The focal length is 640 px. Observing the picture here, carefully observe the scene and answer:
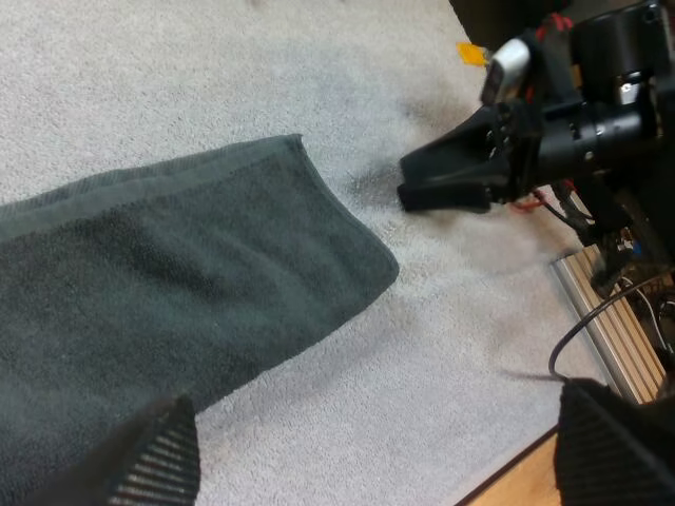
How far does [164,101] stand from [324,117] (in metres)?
0.141

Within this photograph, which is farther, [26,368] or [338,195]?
[338,195]

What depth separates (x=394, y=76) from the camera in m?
0.623

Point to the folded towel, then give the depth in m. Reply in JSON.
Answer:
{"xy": [180, 286], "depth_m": 0.386}

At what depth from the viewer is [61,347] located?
0.332m

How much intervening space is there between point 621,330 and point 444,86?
30.1cm

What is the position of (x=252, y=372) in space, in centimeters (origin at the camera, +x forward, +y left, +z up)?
(39.2, 6.0, -6.6)

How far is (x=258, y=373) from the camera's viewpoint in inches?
15.54

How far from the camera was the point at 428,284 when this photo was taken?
52.5 centimetres

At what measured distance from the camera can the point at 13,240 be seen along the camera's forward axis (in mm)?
340

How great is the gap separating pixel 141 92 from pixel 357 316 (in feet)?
0.698

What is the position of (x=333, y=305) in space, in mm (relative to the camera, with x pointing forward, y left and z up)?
(451, 13, -29)

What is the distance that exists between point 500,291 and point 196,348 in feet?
0.993

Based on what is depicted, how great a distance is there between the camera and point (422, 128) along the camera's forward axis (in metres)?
0.613

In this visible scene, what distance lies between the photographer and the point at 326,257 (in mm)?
465

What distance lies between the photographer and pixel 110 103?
1.360ft

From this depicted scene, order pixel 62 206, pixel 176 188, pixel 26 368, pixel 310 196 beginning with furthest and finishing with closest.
pixel 310 196, pixel 176 188, pixel 62 206, pixel 26 368

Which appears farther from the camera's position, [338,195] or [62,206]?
[338,195]
